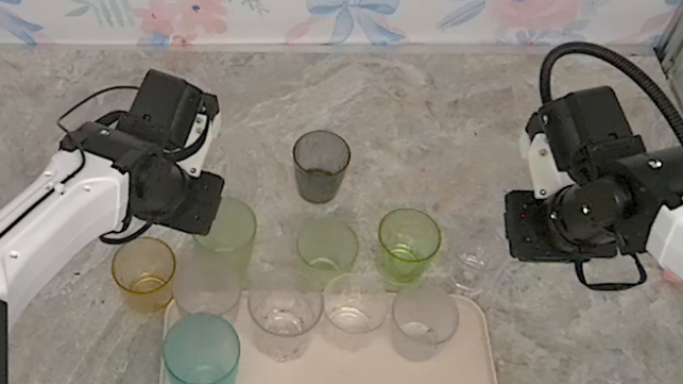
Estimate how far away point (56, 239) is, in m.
0.559
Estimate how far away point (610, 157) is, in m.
0.659
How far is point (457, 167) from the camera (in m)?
1.116
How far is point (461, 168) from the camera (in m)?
1.115
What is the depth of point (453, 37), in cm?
128.2
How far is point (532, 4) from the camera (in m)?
1.233
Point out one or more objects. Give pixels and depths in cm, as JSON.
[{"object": "clear smooth cup", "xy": [284, 309], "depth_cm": 95.5}, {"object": "clear textured cup", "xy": [355, 305], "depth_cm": 95.0}, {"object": "yellow amber cup", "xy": [143, 268], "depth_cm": 99.4}, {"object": "bright green cup", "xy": [408, 240], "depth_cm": 101.8}, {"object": "clear cup", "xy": [480, 262], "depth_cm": 99.9}, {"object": "smoky grey cup", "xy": [320, 156], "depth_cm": 110.8}]
